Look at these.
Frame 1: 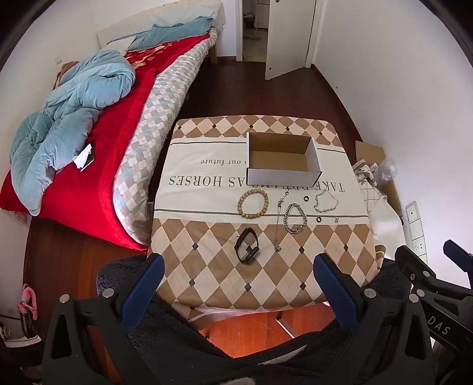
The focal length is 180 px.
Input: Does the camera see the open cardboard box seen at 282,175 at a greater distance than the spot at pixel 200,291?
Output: Yes
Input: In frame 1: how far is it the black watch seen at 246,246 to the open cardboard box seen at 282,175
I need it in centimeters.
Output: 18.2 centimeters
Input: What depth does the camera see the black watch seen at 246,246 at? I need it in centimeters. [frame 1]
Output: 39.5 centimeters
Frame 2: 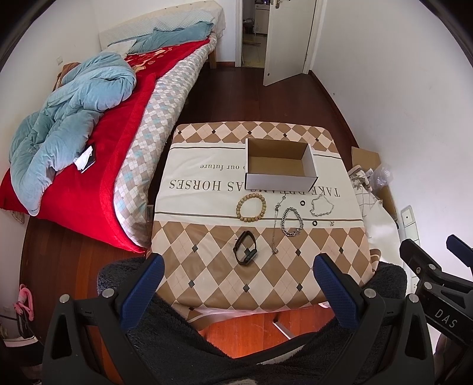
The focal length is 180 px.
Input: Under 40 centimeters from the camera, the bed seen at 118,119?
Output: No
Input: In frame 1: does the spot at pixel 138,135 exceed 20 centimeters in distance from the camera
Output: Yes
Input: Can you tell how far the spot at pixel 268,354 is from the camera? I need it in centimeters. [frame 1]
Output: 31.4 centimeters
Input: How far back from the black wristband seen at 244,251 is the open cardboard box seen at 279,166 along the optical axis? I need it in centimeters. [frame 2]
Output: 11.3 centimeters
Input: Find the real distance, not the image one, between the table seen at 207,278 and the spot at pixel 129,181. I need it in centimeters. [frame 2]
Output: 36.2 centimeters
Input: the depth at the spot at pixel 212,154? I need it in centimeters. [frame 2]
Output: 53.4 centimeters
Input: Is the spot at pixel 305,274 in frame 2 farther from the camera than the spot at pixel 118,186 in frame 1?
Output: No
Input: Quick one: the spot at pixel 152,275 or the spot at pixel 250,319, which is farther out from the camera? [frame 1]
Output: The spot at pixel 250,319
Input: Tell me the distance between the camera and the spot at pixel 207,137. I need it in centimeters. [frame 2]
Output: 56.8 centimeters
